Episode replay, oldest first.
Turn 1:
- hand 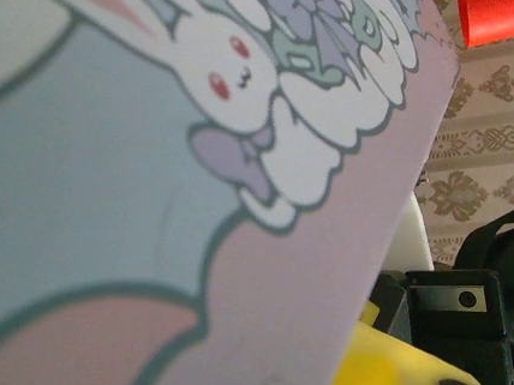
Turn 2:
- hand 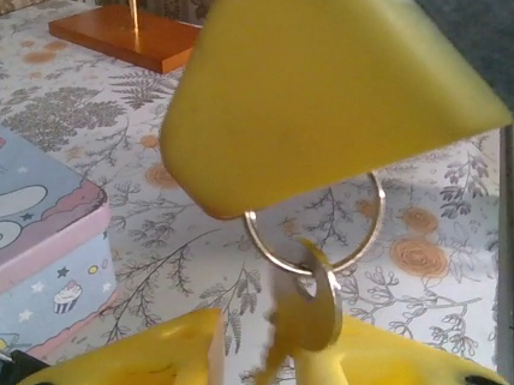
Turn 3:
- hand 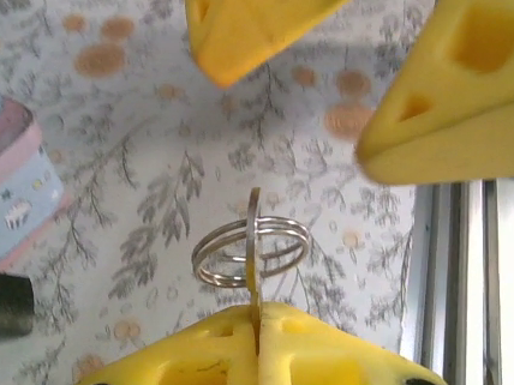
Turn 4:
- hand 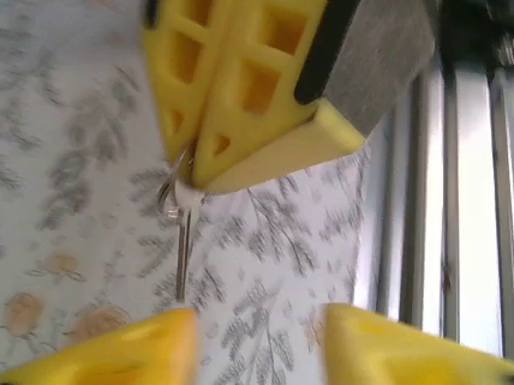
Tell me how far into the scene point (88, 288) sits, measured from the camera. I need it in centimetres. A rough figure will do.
Approximately 23 centimeters
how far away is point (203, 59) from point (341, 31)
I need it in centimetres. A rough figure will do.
Approximately 3 centimeters
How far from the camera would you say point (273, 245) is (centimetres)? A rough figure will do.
Approximately 24 centimeters
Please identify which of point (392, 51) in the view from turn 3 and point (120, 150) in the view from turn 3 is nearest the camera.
Point (120, 150) in the view from turn 3
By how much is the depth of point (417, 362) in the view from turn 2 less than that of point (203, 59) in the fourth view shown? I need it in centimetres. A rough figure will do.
3 centimeters
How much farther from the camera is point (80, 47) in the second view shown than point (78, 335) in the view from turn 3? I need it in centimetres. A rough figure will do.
35 centimeters
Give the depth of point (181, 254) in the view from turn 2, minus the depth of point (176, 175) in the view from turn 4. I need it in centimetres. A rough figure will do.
21 centimeters
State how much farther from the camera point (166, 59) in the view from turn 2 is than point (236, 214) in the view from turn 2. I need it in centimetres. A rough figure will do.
Approximately 48 centimeters
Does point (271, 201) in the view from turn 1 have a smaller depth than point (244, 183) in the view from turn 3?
Yes
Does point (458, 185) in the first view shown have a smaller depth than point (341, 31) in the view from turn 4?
No
